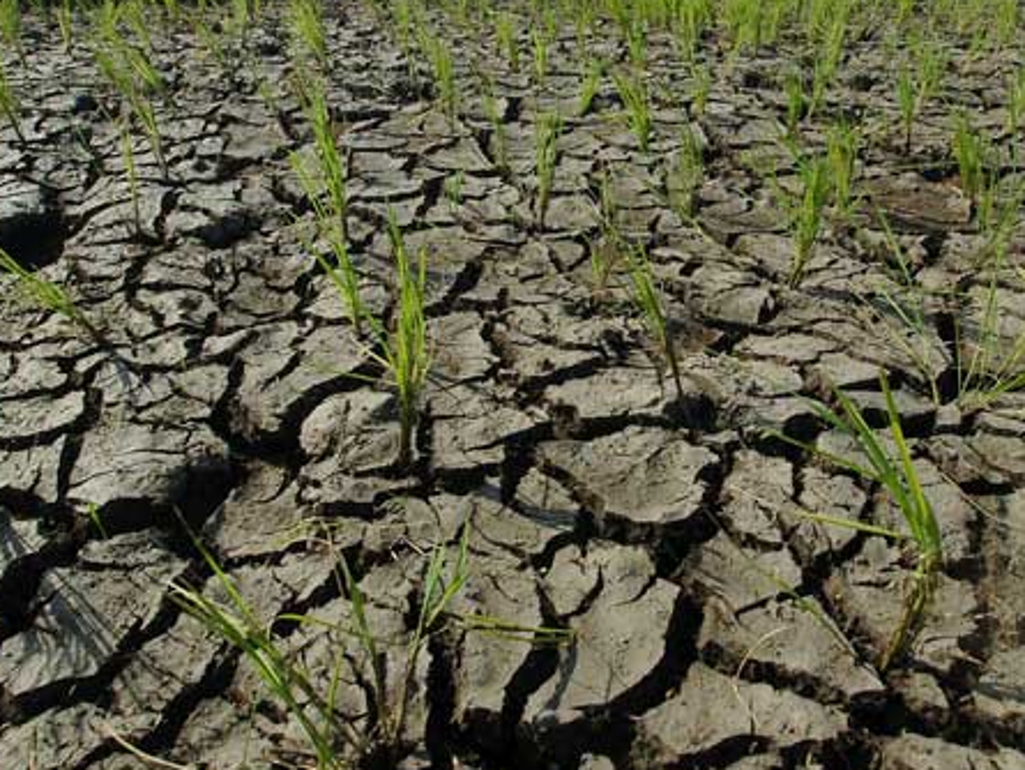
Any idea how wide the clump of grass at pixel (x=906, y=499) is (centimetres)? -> 9.8 centimetres, roughly.
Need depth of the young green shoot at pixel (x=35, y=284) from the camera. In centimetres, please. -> Maybe 131.3 centimetres.
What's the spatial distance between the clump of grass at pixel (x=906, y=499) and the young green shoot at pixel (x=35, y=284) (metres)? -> The distance is about 1.070 metres.
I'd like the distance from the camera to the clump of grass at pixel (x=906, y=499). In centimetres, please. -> The depth is 80.6 centimetres.
